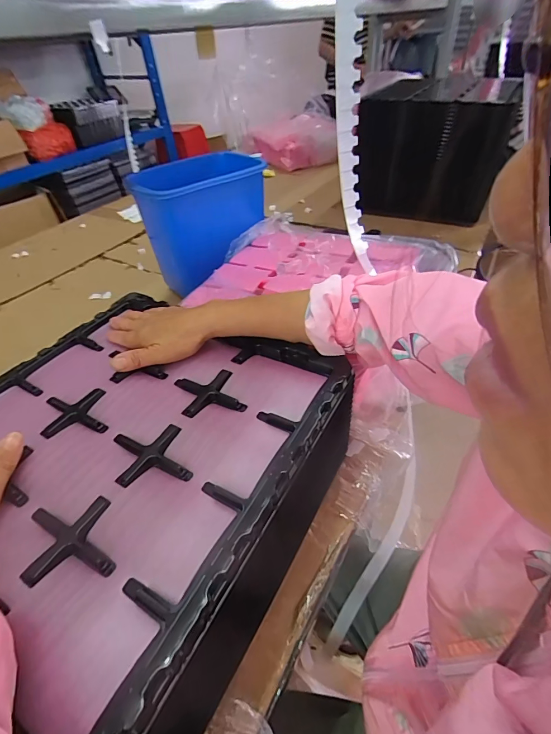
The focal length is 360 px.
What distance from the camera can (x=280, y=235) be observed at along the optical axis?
670 mm

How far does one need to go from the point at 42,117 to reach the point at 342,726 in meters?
2.679

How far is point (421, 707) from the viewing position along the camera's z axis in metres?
0.330

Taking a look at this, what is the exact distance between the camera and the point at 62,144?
1992 millimetres

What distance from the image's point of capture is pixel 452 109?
0.812 meters

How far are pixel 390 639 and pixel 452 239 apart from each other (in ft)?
2.924

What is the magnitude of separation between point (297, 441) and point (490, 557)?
0.157 meters

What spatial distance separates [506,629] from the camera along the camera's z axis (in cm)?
23.0

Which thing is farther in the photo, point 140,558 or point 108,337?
point 108,337

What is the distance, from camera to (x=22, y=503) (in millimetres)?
289

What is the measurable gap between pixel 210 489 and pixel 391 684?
0.943 feet

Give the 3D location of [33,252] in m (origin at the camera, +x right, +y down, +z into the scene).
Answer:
(-0.676, -0.321, 0.997)

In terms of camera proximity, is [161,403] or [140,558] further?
[161,403]

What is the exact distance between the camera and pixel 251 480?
0.288 m

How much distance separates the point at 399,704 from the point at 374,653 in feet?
0.165

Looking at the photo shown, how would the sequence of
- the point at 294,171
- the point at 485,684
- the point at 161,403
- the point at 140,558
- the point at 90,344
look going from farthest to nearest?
the point at 294,171 → the point at 90,344 → the point at 161,403 → the point at 140,558 → the point at 485,684

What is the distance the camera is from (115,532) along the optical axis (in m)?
0.260

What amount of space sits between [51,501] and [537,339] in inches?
13.15

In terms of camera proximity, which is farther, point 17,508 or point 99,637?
point 17,508

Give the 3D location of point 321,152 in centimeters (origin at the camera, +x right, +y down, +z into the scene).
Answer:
(17.8, -82.9, 137.5)

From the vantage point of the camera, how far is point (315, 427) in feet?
1.044

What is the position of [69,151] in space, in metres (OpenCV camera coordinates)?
(-1.179, -1.233, 2.036)

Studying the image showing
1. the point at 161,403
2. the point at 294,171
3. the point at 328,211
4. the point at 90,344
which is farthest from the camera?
the point at 294,171
